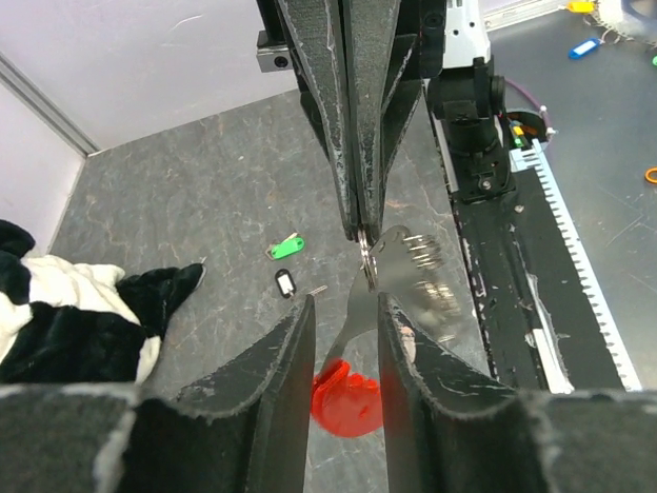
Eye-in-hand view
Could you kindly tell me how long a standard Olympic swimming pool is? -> A standard Olympic swimming pool is 50 metres long.
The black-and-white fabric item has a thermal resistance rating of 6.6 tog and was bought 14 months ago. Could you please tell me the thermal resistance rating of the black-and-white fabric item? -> The black-and-white fabric item has a thermal resistance rating of 6.6 tog.
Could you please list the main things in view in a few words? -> Gripper, tagged keys, black-and-white fabric, red object, robot arm
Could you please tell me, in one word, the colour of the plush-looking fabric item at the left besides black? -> White
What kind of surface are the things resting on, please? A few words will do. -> A grey, stone-look tabletop
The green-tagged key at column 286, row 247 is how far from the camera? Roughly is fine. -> The camera is separated from the green-tagged key at column 286, row 247 by 26 inches.
